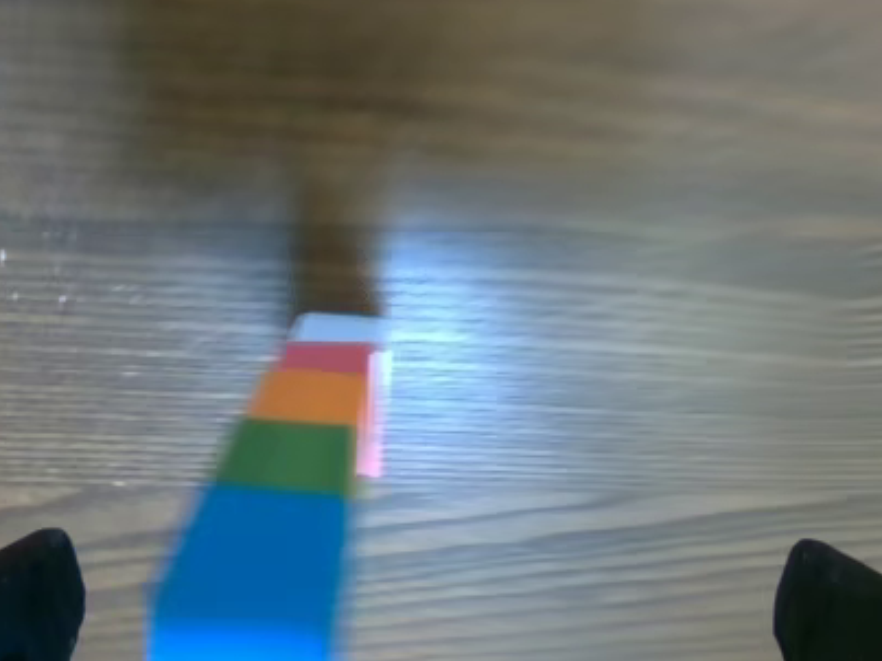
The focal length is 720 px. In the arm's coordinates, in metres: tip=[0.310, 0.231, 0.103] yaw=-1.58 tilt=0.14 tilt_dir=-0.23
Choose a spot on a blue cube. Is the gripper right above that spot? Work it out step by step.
Blue cube: pixel (248, 596)
Where the gripper would land: (419, 308)
Gap right in the picture ~ -0.026 m
Gap up in the picture ~ -0.006 m
Picture right, in the arm's axes = (cos(yaw), sin(yaw)) = (cos(-1.58), sin(-1.58)) = (-0.009, -1.000)
Picture up, in the arm's axes = (-sin(yaw), cos(yaw)) = (1.000, -0.009)
Move = gap right * picture right + gap up * picture up = -0.026 * (-0.009, -1.000) + (-0.006) * (1.000, -0.009) = (-0.006, 0.026) m
New position = tip + move = (0.310, 0.231) + (-0.006, 0.026) = (0.304, 0.257) m
Length of the move = sqrt((-0.006)**2 + 0.026**2) = 0.027 m
Lined up (within 0.02 m)? 0.027 >= 0.02, so no
